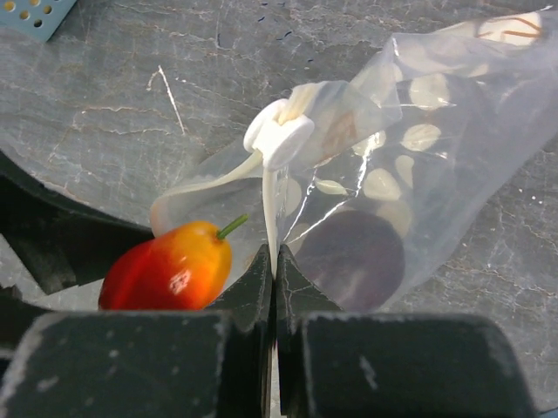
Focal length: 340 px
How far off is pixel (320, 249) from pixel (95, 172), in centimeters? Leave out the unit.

22.9

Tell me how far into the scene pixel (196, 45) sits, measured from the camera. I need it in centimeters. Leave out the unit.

31.3

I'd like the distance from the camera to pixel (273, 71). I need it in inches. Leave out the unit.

12.2

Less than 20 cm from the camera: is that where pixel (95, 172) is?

No

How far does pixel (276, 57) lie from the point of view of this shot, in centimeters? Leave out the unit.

31.0

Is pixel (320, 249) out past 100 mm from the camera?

Yes

